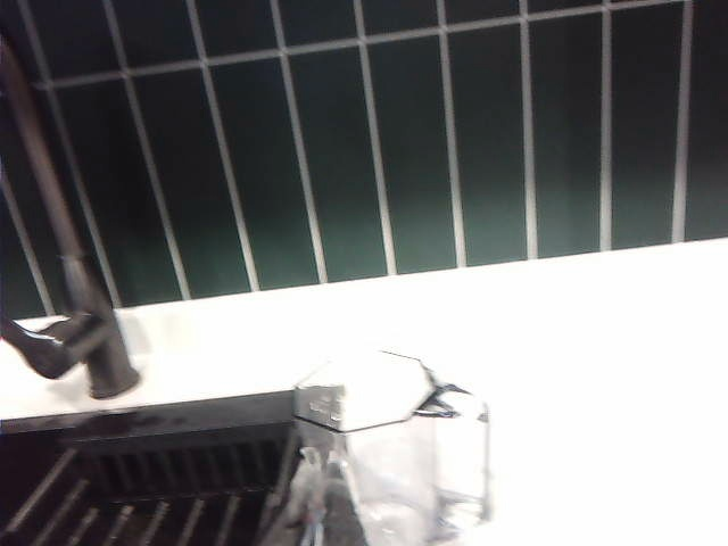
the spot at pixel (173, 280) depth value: 572 mm
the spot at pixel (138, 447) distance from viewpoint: 439 mm
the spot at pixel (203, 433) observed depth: 434 mm
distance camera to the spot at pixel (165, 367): 556 mm
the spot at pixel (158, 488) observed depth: 455 mm
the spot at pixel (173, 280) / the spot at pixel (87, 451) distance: 196 mm
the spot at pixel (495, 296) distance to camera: 565 mm
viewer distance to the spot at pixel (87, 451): 440 mm
